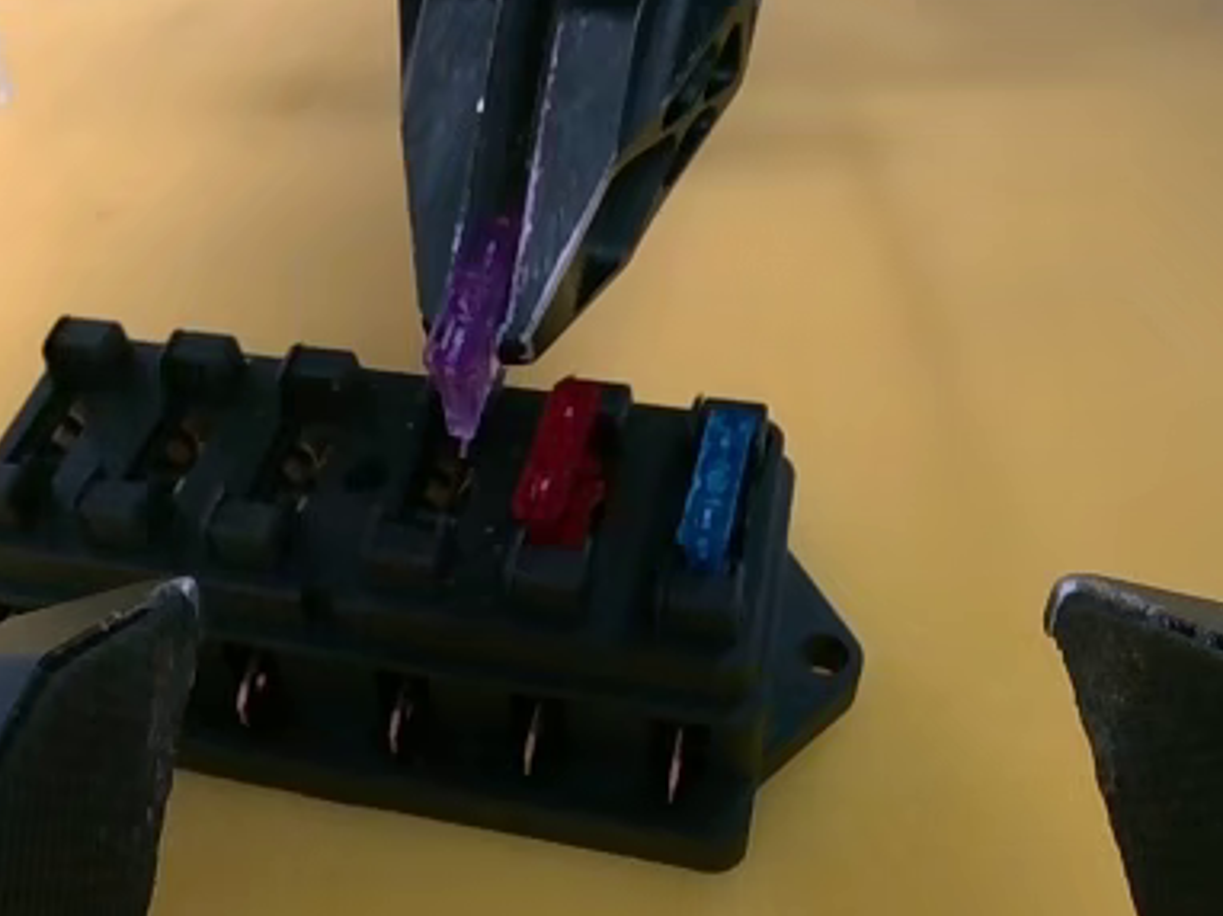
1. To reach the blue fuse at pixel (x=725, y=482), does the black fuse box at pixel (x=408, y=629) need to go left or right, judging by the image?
right
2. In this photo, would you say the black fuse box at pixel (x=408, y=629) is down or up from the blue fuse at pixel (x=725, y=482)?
down
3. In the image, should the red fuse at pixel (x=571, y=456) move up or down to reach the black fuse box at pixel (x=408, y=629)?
down
